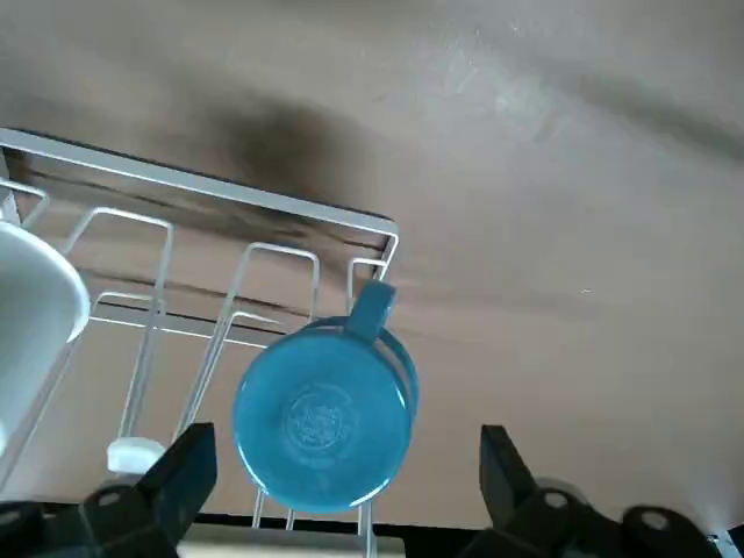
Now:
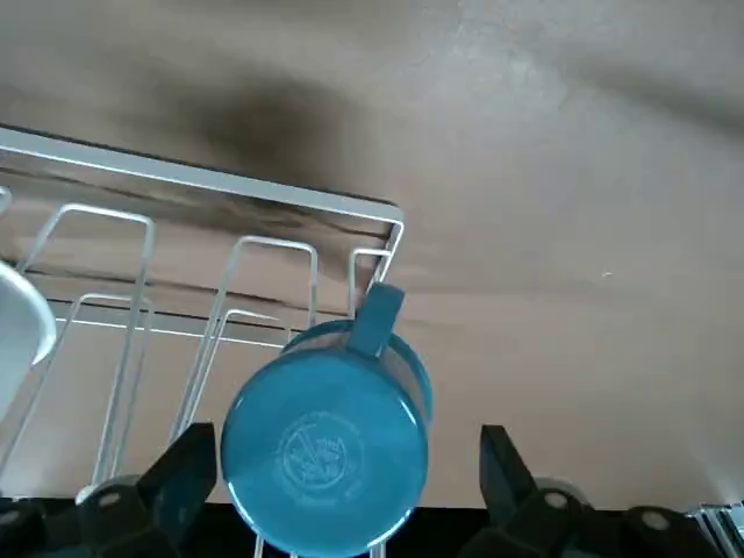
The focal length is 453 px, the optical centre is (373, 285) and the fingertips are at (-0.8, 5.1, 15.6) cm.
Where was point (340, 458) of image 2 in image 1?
[335, 424]
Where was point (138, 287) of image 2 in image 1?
[155, 288]
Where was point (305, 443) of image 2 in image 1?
[306, 410]
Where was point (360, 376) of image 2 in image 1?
[355, 352]
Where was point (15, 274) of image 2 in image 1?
[56, 254]
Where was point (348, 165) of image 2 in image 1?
[349, 182]
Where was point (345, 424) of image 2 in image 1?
[341, 394]
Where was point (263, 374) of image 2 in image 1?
[272, 348]
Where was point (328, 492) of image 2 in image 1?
[323, 453]
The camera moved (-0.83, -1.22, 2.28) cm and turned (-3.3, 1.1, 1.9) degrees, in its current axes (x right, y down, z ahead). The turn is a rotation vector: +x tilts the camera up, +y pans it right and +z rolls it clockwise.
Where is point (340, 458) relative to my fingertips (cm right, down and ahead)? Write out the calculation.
Match in image 1: (335, 424)
Lens distortion: small
Without the rotation = (335, 424) rotated by (3.3, -1.1, -1.9) degrees = (331, 397)
Parallax in y = 397 - 458 = -61 px
Pixels from centre = 397 - 285 = 112 px
Depth = (focal length * move down - pixels from centre * move ahead) / parallax = (453 * (-1.22) - 112 * 2.28) / (-61) = (-552.66 - 255.36) / (-61) = -808.02 / (-61) = 13.2 cm
Right of the camera = (x - centre x) * depth / focal length = (340 - 373) * 13.2 / 453 = -1.0 cm
Down from the camera = (y - centre y) * depth / focal length = (458 - 285) * 13.2 / 453 = 5.0 cm
From the fingertips = (right, down, depth) - fingertips = (-1.0, 5.0, 13.2) - (-0.8, 5.1, 15.6) = (-0.2, -0.1, -2.4) cm
Between the fingers? yes
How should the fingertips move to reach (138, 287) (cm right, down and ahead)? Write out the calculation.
Match in image 1: (155, 288)
Lens distortion: small
Without the rotation = (155, 288) rotated by (3.3, -1.1, -1.9) degrees = (144, 269)
Parallax in y = 269 - 287 = -18 px
Pixels from centre = 269 - 285 = -16 px
Depth = (focal length * move down - pixels from centre * move ahead) / parallax = (453 * (-1.22) - (-16) * 2.28) / (-18) = (-552.66 - (-36.48)) / (-18) = -516.18 / (-18) = 28.7 cm
Right of the camera = (x - centre x) * depth / focal length = (138 - 373) * 28.7 / 453 = -14.9 cm
Down from the camera = (y - centre y) * depth / focal length = (287 - 285) * 28.7 / 453 = 0.1 cm
From the fingertips = (right, down, depth) - fingertips = (-14.9, 0.1, 28.7) - (-0.8, 5.1, 15.6) = (-14.1, -5.0, 13.1) cm
Between the fingers? no
